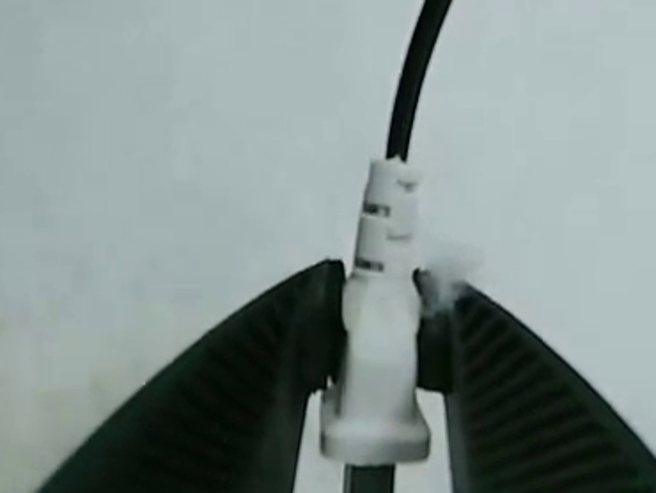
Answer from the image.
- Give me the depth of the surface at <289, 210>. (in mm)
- 271 millimeters.
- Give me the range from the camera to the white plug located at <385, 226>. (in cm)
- 13.2 centimeters.
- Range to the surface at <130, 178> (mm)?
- 289 millimeters.
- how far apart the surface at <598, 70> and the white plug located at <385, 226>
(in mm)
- 175 millimeters.
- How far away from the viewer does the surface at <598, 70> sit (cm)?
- 27.3 centimeters.
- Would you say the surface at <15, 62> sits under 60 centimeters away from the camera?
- Yes.
